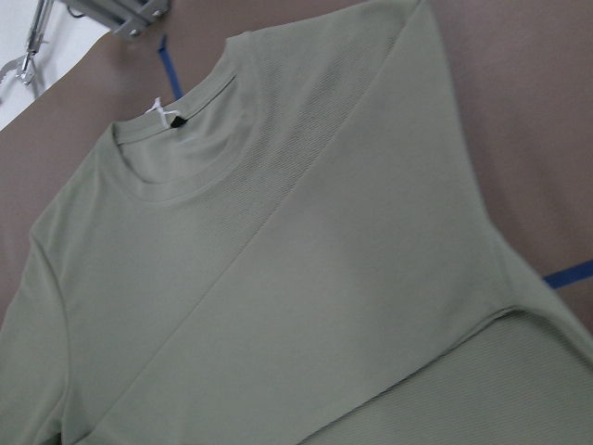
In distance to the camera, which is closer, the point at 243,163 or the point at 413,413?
the point at 413,413

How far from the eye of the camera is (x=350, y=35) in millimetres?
357

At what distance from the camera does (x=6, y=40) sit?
739mm

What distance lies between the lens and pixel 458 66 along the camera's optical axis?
1.051 feet

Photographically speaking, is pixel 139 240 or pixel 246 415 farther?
pixel 139 240

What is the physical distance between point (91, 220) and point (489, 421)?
0.429 m

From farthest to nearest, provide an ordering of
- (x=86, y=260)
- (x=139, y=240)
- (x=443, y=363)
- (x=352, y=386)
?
1. (x=86, y=260)
2. (x=139, y=240)
3. (x=352, y=386)
4. (x=443, y=363)

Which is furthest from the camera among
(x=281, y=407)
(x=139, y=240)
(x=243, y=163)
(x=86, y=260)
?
(x=86, y=260)

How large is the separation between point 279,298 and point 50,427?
1.107ft

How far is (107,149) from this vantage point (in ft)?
1.546

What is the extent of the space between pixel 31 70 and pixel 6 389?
0.470 m

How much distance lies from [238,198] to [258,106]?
8.7 centimetres

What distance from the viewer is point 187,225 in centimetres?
41.8

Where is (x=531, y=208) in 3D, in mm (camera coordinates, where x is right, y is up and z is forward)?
(161, 9, 295)

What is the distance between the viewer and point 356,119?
348 millimetres

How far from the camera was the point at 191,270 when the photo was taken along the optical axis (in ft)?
1.353

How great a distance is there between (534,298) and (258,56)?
0.300 metres

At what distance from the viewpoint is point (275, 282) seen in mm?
373

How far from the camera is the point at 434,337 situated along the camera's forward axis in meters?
0.311

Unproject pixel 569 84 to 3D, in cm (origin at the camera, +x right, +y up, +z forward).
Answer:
(18.4, 9.2, 28.9)

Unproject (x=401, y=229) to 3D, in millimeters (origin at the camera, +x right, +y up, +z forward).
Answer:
(80, -6, 329)

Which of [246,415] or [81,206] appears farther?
[81,206]

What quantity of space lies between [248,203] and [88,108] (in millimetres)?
244
